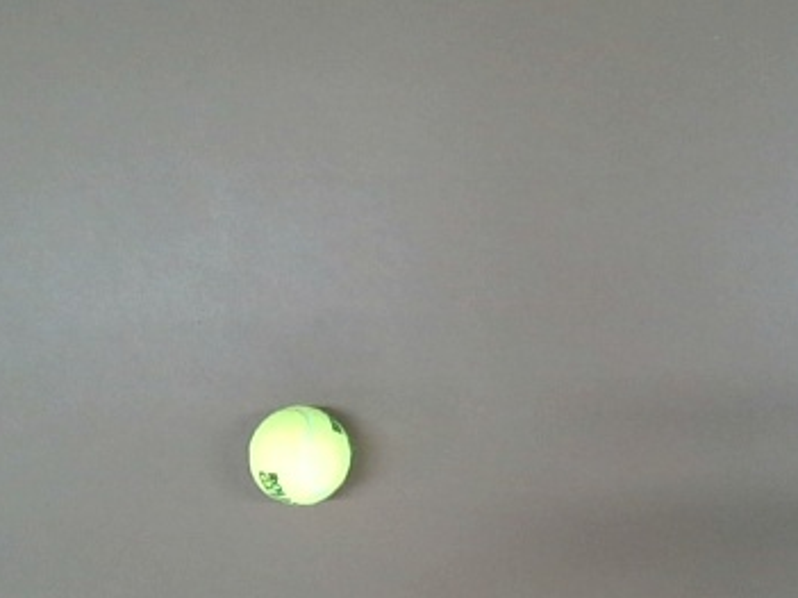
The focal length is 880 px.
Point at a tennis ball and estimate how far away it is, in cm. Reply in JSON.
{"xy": [301, 453], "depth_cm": 58.0}
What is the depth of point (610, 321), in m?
0.630
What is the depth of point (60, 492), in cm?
64.1
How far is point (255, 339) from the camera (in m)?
0.630
